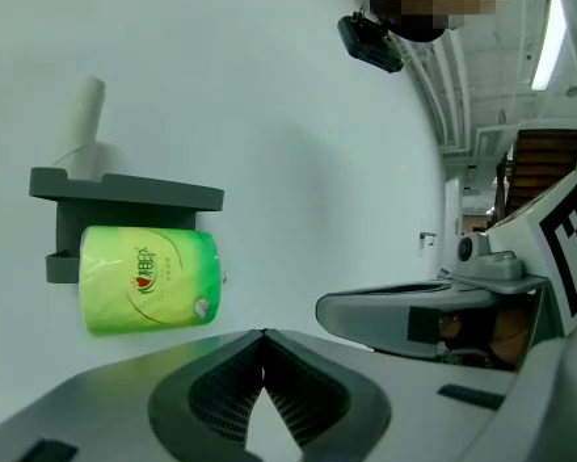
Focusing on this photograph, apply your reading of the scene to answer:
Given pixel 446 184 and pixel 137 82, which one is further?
pixel 446 184

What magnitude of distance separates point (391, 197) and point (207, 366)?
2.859 ft

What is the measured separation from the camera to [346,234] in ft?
1.685

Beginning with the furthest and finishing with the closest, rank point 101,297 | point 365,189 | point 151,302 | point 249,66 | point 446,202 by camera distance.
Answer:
point 446,202 > point 365,189 > point 249,66 > point 151,302 > point 101,297

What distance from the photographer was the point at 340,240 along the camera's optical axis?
491mm

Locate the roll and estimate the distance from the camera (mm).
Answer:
[148, 276], 110 mm

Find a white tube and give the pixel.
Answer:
[88, 118]

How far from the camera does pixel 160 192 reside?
0.135 meters

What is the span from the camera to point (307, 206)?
39.5 centimetres

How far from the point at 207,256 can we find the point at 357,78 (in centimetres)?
73.2

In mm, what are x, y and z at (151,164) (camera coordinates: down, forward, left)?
(-80, 195, 161)

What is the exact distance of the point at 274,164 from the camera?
12.90 inches

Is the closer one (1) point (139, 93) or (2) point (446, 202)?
(1) point (139, 93)

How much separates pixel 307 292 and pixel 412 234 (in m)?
1.021

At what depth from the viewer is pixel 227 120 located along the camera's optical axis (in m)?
0.259

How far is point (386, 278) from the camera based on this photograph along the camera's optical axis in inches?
31.62

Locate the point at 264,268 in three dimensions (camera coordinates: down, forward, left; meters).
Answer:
(0.063, 0.327, 0.040)

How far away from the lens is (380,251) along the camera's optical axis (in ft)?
2.364

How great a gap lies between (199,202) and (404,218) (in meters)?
1.047
